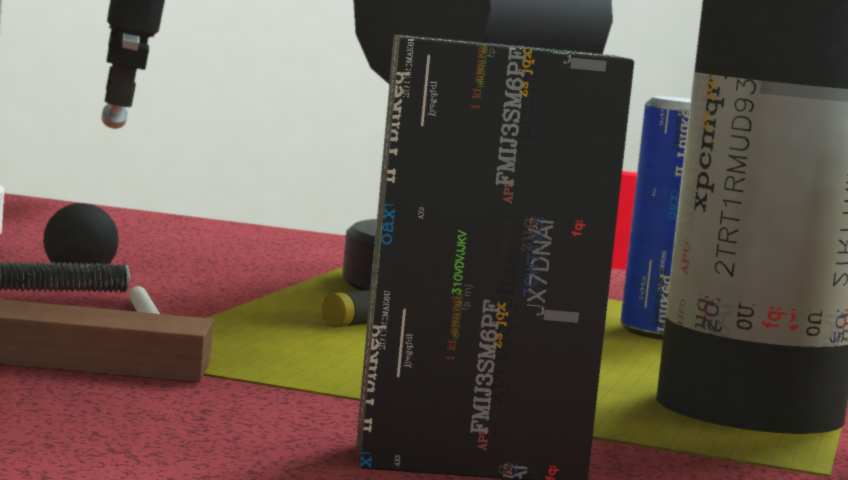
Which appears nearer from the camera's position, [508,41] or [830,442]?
[830,442]

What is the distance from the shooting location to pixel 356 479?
0.64m

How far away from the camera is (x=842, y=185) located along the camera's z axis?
76.7 cm

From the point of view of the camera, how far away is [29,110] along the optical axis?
4.11 m

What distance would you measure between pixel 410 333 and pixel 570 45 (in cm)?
42.7

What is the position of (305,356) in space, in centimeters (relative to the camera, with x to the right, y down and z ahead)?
(-5.7, 5.6, 84.3)

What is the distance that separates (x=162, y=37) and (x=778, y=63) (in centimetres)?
360.7

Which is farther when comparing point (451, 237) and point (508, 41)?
point (508, 41)

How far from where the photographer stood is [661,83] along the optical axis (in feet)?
16.62

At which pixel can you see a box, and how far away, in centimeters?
(492, 259), 64.9 centimeters

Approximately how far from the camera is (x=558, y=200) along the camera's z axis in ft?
2.12

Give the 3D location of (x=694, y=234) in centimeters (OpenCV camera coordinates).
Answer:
(12.3, -0.2, 78.8)

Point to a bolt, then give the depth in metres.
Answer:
(64, 277), 0.923 metres

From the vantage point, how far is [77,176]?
13.775ft

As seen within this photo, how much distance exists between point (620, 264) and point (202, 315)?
6.941 ft

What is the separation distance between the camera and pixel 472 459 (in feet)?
2.16

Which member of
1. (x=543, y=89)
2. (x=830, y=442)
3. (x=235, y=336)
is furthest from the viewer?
(x=235, y=336)

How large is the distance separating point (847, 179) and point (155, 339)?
313 millimetres

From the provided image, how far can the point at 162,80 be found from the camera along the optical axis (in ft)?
14.01
